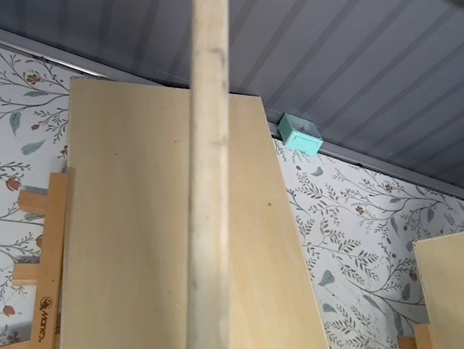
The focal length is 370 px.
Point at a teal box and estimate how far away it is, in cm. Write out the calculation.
Position in the image: (298, 132)
Opposite edges: (278, 127), (322, 142)
Size in the image = √((322 - 278)² + (142 - 127)²) = 46 px
Physical size ≈ 7.4 cm
Distance from the camera = focal length · physical size / size in the image = 370 · 7.4 / 46 = 59.5 cm
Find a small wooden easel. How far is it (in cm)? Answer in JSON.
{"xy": [40, 275], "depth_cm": 36.2}
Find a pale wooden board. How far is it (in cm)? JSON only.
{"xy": [128, 137], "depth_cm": 47.5}
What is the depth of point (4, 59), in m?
0.496
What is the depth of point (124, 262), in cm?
39.8
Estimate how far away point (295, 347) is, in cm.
41.3
